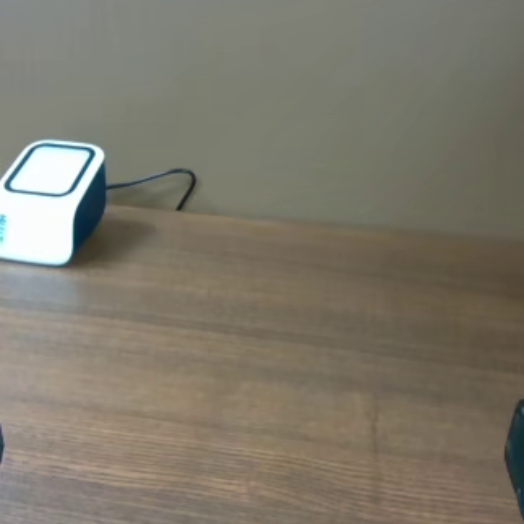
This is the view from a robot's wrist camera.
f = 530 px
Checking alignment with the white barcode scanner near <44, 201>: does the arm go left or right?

Left

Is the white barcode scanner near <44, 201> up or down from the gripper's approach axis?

Down

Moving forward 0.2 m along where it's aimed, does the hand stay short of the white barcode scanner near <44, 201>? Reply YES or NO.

YES

